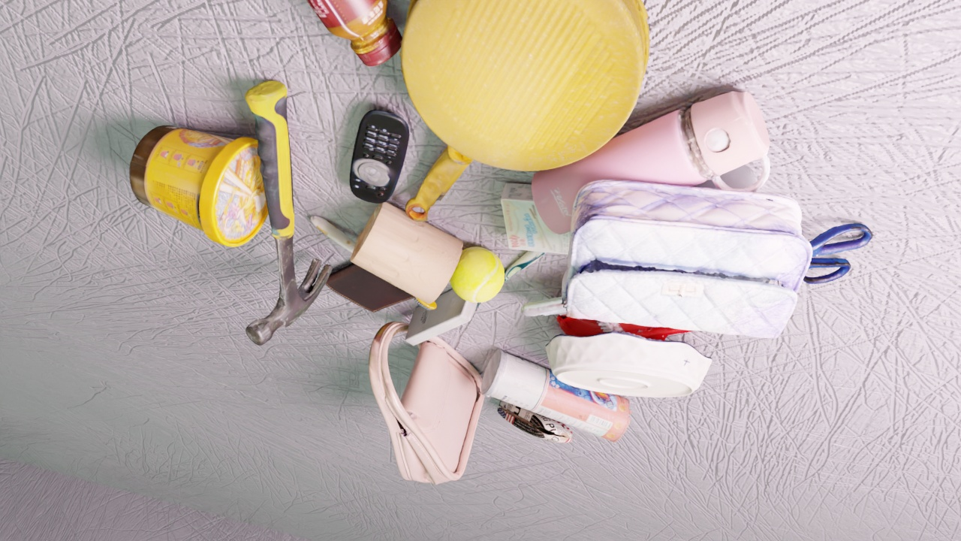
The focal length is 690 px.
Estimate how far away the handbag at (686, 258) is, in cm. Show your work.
Opposite edges: (570, 244), (808, 268)
Real size across the line of sight ≈ 20.5 cm
Apparent size = √((808 - 570)² + (268 - 244)²) = 239 px
Depth = focal length · real size / apparent size = 690 · 20.5 / 239 = 59.2 cm
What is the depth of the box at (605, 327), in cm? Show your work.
Opposite edges: (525, 304), (664, 340)
Real size across the line of sight ≈ 16.7 cm
Apparent size = √((664 - 525)² + (340 - 304)²) = 144 px
Depth = focal length · real size / apparent size = 690 · 16.7 / 144 = 80.0 cm
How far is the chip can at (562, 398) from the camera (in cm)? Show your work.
Opposite edges: (484, 369), (628, 425)
Real size across the line of sight ≈ 22.8 cm
Apparent size = √((628 - 484)² + (425 - 369)²) = 155 px
Depth = focal length · real size / apparent size = 690 · 22.8 / 155 = 101.5 cm
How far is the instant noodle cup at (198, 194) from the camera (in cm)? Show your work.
Opposite edges: (130, 186), (264, 187)
Real size across the line of sight ≈ 14.5 cm
Apparent size = √((264 - 130)² + (187 - 186)²) = 134 px
Depth = focal length · real size / apparent size = 690 · 14.5 / 134 = 74.7 cm
